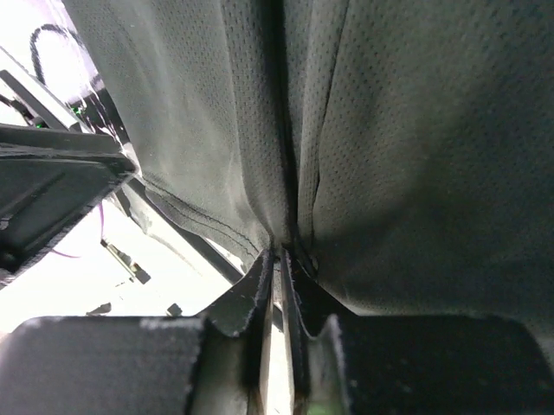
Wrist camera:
The spot at pixel (166, 234) sits 0.32 meters from the camera.
In camera coordinates, the spot at pixel (157, 86) has a depth of 0.14 meters.
Straight-line distance, the spot at pixel (494, 114) to the spot at pixel (438, 94): 0.01 meters.
Of the spot at pixel (394, 77) and the spot at pixel (179, 122), the one farther from the camera is the spot at pixel (179, 122).
The distance from the camera to the spot at pixel (438, 94) is 0.06 meters.
